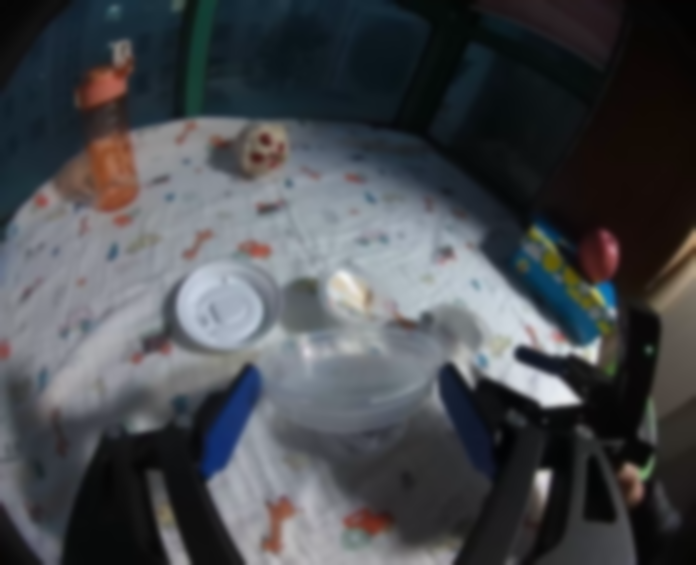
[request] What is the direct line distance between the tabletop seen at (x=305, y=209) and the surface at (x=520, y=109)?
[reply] ~702 mm
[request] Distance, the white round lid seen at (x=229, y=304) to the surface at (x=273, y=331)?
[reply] ~47 mm
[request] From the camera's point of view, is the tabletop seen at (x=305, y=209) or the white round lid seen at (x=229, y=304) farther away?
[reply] the tabletop
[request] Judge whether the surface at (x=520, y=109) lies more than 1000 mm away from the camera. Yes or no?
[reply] no
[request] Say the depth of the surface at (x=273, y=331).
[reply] ~229 mm
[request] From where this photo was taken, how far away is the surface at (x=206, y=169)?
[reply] ~354 mm
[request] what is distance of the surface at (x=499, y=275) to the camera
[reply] ~372 mm
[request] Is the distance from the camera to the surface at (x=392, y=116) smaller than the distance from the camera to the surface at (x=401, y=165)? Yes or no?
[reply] no
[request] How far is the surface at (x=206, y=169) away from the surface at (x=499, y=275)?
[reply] ~496 mm
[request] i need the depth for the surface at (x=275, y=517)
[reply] ~136 mm
